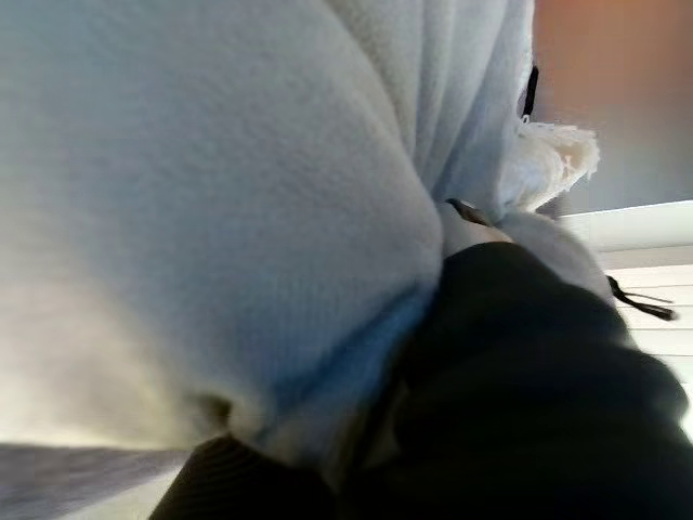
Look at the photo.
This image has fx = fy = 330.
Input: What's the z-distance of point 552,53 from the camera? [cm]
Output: 70.8 cm
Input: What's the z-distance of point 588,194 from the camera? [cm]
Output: 67.9 cm
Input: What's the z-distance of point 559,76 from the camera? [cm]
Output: 70.3 cm
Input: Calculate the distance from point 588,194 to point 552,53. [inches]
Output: 12.3 in
